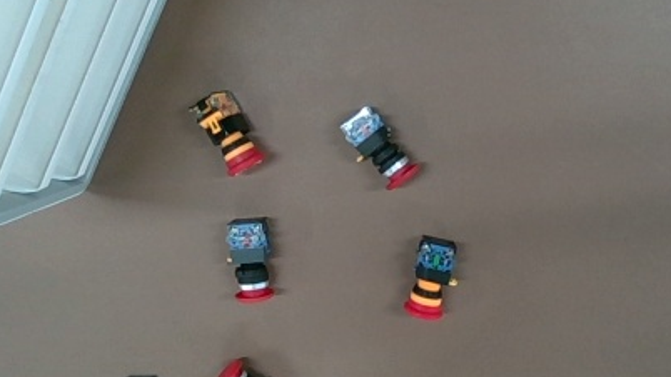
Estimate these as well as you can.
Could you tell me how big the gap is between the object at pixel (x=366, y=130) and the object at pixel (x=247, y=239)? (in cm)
10.8 centimetres.
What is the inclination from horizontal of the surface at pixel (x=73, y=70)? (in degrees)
89°.
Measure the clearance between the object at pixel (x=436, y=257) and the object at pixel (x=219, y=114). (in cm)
16.8 centimetres.
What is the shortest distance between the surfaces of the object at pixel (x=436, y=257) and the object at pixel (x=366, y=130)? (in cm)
5.5 centimetres.
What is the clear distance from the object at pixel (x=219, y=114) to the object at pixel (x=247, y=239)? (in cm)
4.4 centimetres.
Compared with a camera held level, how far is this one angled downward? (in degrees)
78°.
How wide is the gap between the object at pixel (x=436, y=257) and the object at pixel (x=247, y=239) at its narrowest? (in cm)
12.7 centimetres.
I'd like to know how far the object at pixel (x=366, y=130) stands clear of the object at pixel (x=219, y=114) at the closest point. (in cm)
7.8 centimetres.
